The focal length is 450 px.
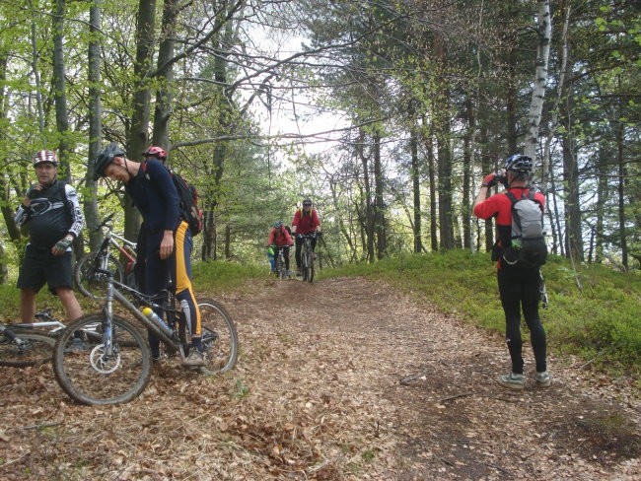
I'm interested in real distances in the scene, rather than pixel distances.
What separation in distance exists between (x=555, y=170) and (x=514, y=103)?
280 inches

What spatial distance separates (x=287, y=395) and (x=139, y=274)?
1.96m

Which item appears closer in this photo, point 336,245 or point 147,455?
point 147,455

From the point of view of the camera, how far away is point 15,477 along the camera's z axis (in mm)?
2508

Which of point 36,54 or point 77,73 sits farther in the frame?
point 77,73

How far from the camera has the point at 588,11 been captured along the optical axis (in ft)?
33.0

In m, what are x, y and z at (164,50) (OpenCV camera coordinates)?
(-3.00, -3.64, 8.59)

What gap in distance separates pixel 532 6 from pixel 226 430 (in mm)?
12316

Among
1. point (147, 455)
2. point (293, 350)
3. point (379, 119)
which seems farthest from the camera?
point (379, 119)

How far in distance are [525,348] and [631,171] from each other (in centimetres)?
1604

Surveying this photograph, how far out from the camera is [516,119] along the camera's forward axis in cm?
1405

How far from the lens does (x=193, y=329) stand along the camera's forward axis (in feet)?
14.3

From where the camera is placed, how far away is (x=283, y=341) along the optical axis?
6.54 m

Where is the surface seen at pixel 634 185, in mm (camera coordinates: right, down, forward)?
(11513, -2006, 16422)

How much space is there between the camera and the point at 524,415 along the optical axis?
4.23 meters

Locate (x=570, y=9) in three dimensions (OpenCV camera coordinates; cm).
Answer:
(493, -456, 883)

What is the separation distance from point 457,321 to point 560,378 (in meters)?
2.94

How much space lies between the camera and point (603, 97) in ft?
34.4

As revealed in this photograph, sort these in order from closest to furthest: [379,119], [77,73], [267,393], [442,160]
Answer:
[267,393] → [379,119] → [77,73] → [442,160]

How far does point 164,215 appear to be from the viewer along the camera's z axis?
4.17m

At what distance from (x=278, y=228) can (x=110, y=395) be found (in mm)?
11170

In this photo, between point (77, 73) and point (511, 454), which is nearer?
point (511, 454)

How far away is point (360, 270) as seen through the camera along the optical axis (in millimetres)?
15703
